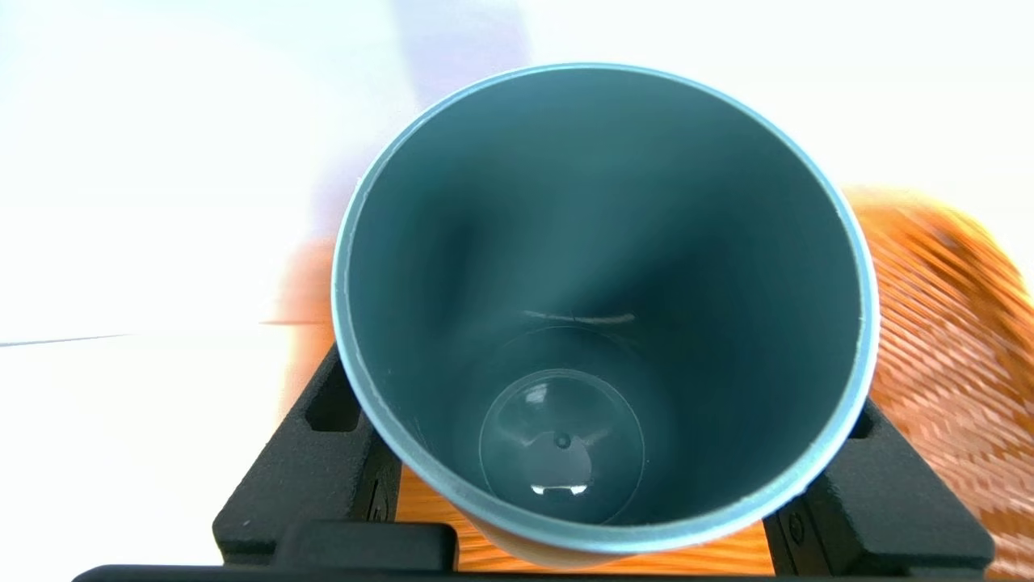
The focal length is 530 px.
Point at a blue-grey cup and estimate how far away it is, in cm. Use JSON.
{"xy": [606, 284], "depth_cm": 14.3}
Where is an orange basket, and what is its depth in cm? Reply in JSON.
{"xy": [953, 323], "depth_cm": 26.4}
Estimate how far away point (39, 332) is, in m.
0.32
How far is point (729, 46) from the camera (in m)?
0.40
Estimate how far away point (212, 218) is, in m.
0.35
